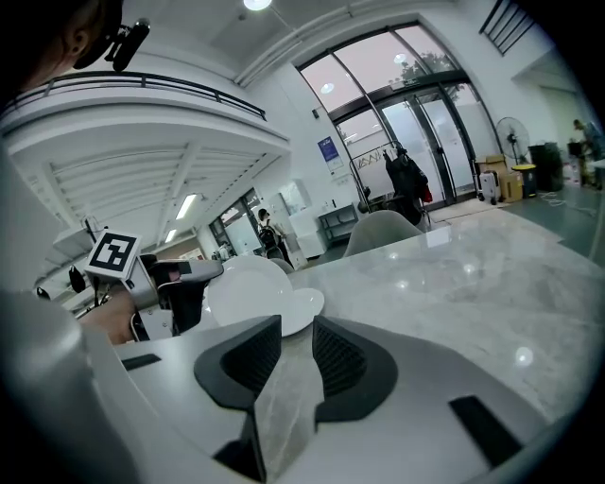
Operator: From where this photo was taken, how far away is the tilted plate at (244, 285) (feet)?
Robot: About 0.8 feet.
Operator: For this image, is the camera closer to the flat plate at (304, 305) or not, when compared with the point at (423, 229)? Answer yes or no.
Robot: Yes.
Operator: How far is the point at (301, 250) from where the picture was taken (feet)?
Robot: The camera is 10.4 feet from the point at (301, 250).
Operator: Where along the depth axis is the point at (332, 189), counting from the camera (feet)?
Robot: About 9.2 feet from the camera.
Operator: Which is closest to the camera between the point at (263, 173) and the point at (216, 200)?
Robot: The closer one is the point at (263, 173).
